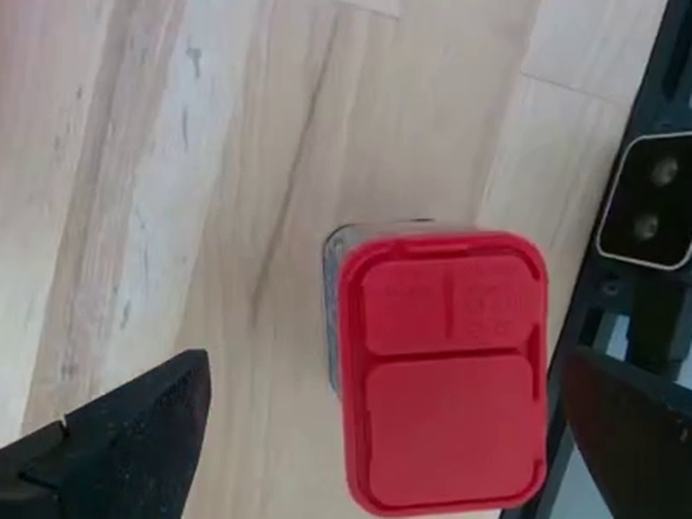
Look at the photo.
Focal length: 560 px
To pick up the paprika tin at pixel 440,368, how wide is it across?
48mm
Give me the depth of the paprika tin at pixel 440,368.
126mm
